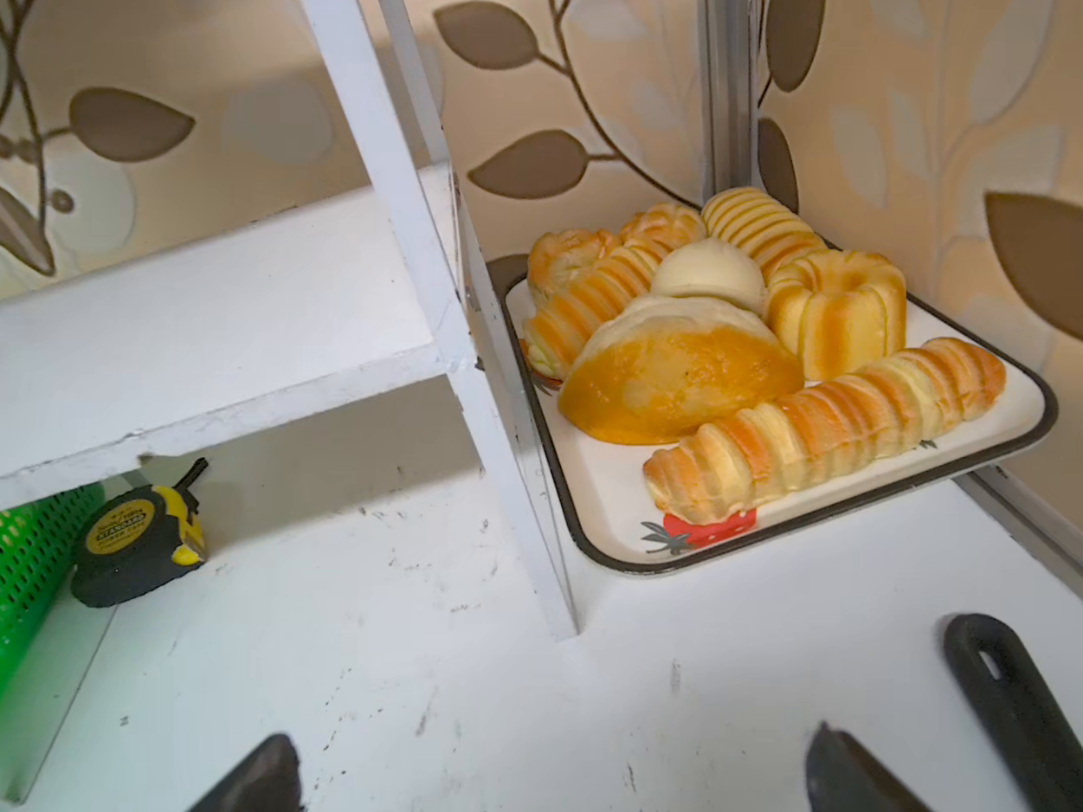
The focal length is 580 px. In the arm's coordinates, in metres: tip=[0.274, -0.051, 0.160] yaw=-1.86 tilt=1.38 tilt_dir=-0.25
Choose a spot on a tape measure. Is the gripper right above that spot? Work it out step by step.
Tape measure: pixel (145, 538)
Where the gripper would land: below the picture
Error right in the picture ≈ -0.280 m
Error up in the picture ≈ 0.205 m
Picture right, in the arm's axes = (cos(yaw), sin(yaw)) = (cos(-1.86), sin(-1.86)) = (-0.285, -0.958)
Picture up, in the arm's axes = (-sin(yaw), cos(yaw)) = (0.958, -0.285)
Move = error right × picture right + error up × picture up = -0.280 × (-0.285, -0.958) + 0.205 × (0.958, -0.285) = (0.276, 0.210) m
New position = tip + move = (0.274, -0.051) + (0.276, 0.210) = (0.550, 0.159) m
Distance to move = √(0.276² + 0.210²) = 0.347 m
Lined up (within 0.02 m)? 0.347 ≥ 0.02, so no
